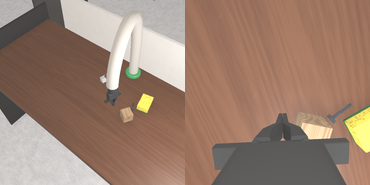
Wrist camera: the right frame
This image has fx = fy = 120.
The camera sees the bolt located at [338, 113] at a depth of 22.2 centimeters.
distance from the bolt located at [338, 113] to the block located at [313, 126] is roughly 7.1 centimeters
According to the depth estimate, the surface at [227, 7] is 20.8 centimeters from the camera.
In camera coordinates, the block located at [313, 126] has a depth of 18.7 centimeters.
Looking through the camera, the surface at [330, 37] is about 21.0 centimeters away.
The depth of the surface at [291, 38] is 21.3 centimeters.
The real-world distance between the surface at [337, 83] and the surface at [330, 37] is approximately 8.7 centimeters.
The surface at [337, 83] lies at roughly 22.5 centimeters from the camera.
